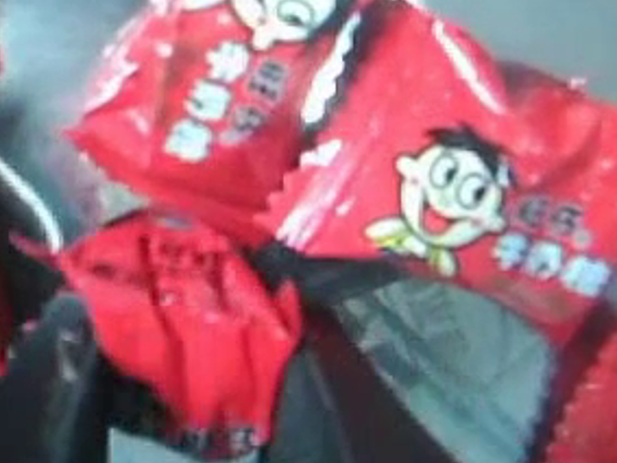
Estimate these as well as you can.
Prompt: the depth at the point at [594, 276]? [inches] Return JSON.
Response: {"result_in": 4.7}

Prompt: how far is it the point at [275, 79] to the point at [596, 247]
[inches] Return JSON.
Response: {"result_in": 1.5}

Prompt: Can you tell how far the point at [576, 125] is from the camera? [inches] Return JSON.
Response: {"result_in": 4.4}

